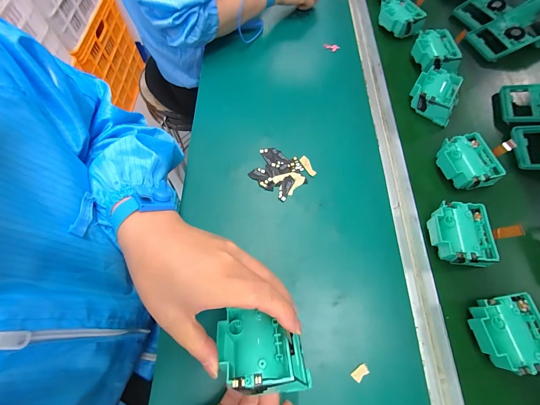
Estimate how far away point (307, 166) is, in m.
0.389
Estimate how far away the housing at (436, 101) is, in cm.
43.7
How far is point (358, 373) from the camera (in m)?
0.283
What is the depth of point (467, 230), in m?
0.314
